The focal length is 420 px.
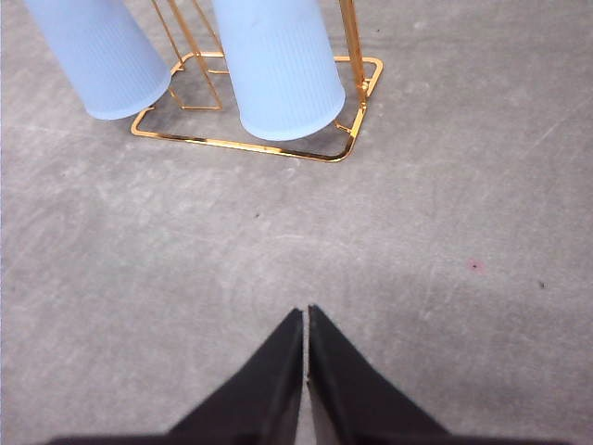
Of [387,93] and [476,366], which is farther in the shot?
[387,93]

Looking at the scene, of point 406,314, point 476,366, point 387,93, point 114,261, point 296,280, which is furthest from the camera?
point 387,93

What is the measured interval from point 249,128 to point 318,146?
0.066 meters

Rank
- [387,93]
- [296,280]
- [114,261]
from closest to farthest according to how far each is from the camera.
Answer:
1. [296,280]
2. [114,261]
3. [387,93]

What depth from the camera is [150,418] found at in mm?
253

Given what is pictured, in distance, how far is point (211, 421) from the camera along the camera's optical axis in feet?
0.230

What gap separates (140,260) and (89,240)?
58 millimetres

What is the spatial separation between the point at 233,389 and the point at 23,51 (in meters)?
0.687

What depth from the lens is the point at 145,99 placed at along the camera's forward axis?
0.360 metres

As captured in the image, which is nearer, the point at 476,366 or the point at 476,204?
the point at 476,366

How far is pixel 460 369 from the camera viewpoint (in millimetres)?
230

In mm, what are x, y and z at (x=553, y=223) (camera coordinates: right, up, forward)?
(157, -2, 265)

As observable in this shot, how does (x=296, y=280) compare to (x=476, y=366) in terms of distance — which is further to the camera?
(x=296, y=280)

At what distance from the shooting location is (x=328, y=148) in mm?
347

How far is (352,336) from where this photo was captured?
0.253 m

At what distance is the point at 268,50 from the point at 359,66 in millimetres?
100

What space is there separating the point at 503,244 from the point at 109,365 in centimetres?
26.7

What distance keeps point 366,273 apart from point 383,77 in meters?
0.198

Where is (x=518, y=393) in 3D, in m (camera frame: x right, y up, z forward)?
(0.110, -0.089, 0.217)

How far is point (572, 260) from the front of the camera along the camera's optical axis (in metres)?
0.249

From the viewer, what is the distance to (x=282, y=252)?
0.981 ft

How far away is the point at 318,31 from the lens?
0.273 m

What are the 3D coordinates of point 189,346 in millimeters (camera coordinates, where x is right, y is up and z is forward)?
(-75, -81, 274)
